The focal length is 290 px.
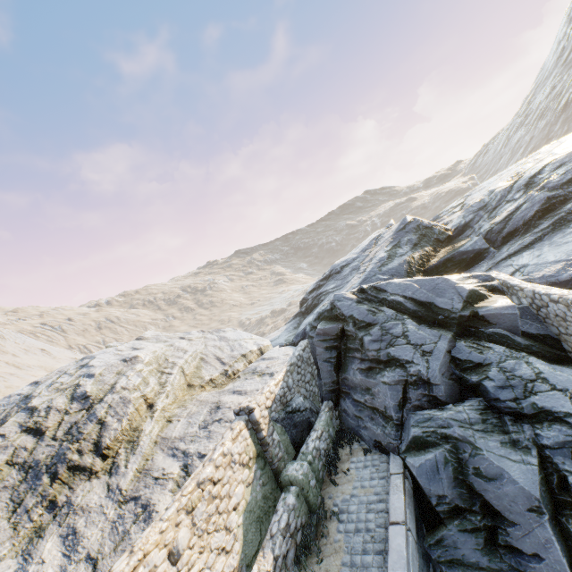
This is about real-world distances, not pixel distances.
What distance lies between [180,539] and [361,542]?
156 inches

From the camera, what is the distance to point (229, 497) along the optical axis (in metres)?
6.64

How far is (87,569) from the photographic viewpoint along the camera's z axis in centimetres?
643

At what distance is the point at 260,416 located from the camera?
8320mm

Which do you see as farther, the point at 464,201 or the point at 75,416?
the point at 464,201

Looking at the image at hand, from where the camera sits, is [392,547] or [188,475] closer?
[392,547]

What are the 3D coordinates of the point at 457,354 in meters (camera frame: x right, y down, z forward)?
(4.99, 1.99, 8.34)

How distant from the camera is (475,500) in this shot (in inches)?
263

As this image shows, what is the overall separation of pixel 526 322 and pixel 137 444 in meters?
13.2

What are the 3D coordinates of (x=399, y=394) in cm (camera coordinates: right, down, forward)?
(333, 319, 841)

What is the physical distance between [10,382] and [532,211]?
192ft

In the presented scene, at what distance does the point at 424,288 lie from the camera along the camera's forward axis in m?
10.2

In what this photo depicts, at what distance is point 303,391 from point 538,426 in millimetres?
7237

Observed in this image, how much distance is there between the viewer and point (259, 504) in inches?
290

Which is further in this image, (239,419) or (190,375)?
(190,375)

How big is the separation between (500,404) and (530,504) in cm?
202

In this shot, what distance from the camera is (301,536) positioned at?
6.89m

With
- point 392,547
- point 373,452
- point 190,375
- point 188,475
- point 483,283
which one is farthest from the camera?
point 190,375

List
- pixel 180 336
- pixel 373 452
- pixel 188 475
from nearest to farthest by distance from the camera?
1. pixel 188 475
2. pixel 373 452
3. pixel 180 336

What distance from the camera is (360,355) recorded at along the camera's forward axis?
9945 mm

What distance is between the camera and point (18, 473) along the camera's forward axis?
9430 millimetres

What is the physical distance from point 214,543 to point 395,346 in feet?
22.0

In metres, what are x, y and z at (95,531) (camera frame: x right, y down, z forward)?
(-4.86, 6.25, 7.29)
